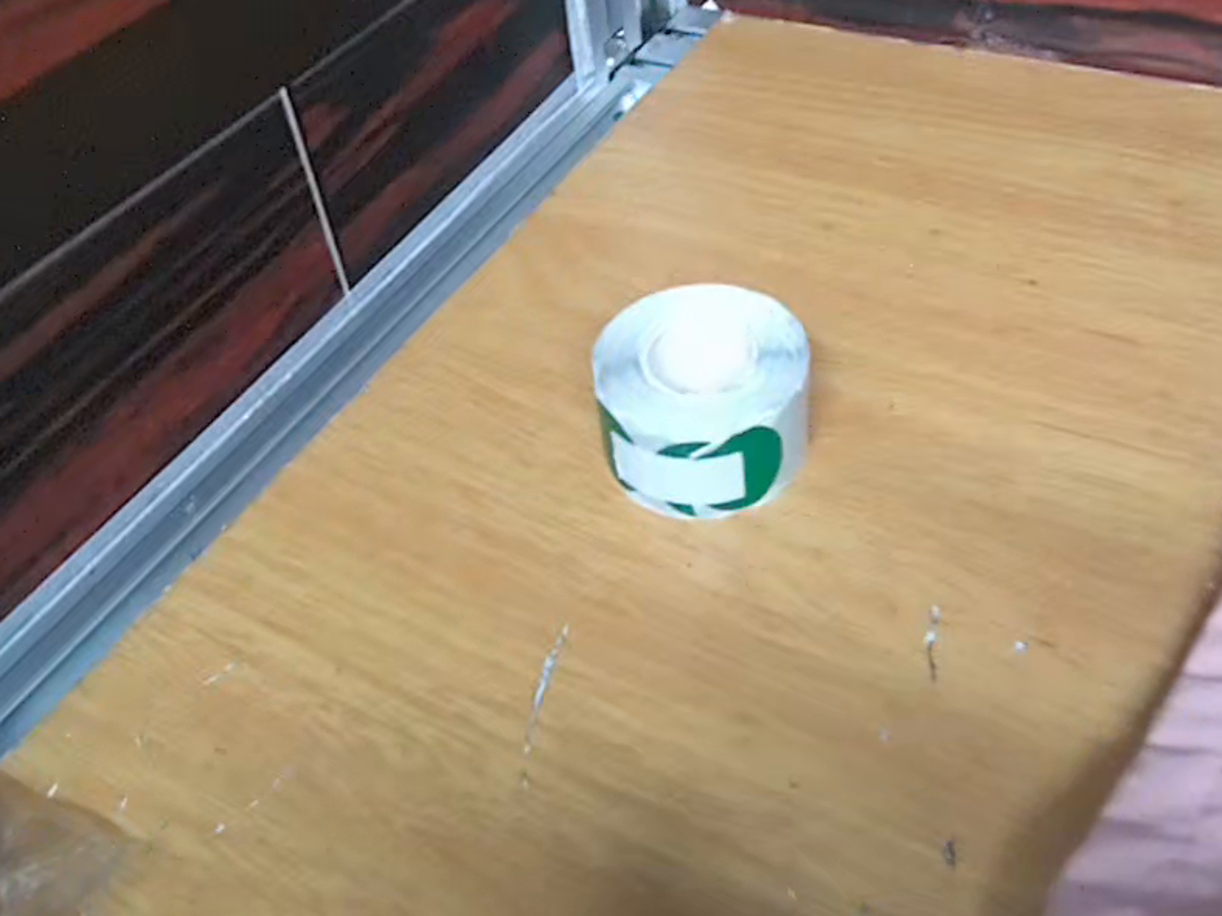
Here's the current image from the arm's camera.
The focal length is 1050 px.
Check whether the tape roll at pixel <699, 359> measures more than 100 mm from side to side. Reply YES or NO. NO
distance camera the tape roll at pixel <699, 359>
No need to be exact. Maybe 258 mm.
